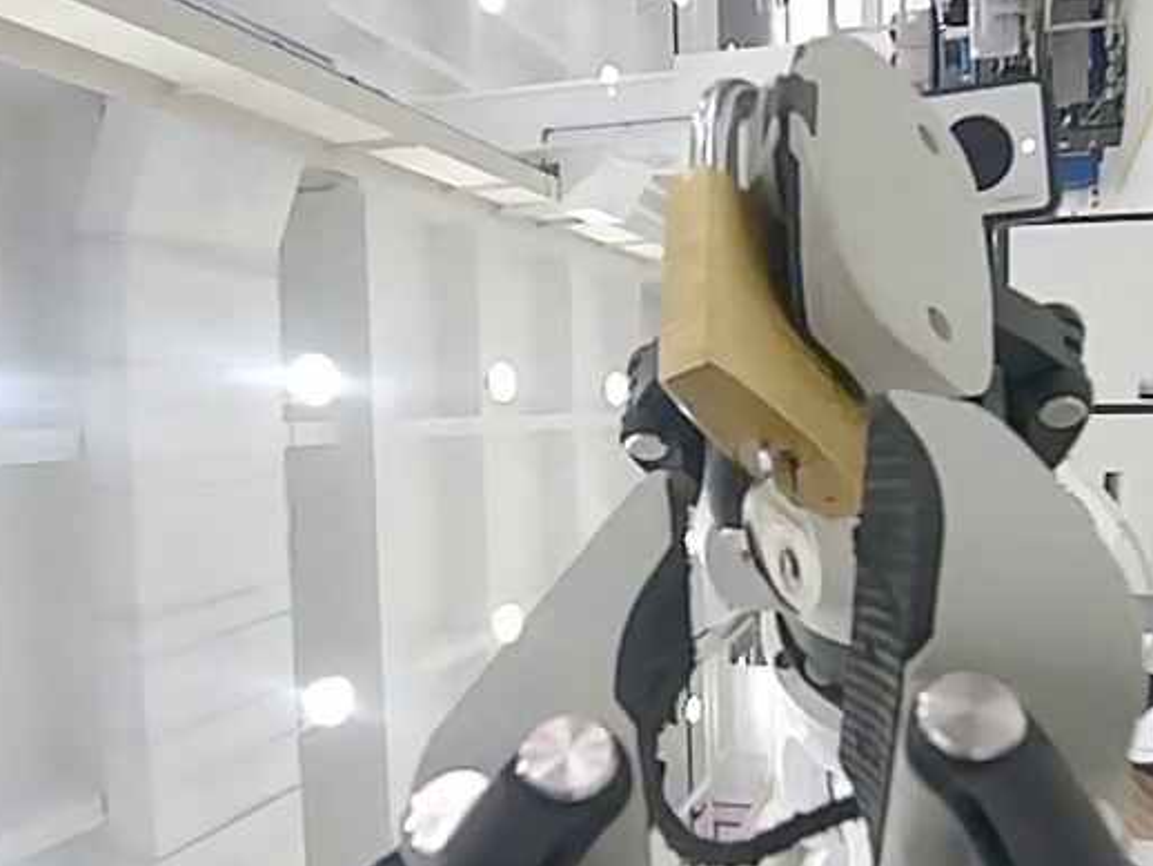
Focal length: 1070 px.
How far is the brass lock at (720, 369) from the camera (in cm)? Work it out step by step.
Physical size ≈ 2.3 cm
Edge pixels: (674, 396), (794, 327)
Size in pixels = √((794 - 674)² + (396 - 327)²) = 138 px
Distance = focal length · physical size / size in pixels = 1070 · 2.3 / 138 = 17.8 cm
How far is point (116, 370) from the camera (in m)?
3.928
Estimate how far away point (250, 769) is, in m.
4.559
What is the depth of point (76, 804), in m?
4.004
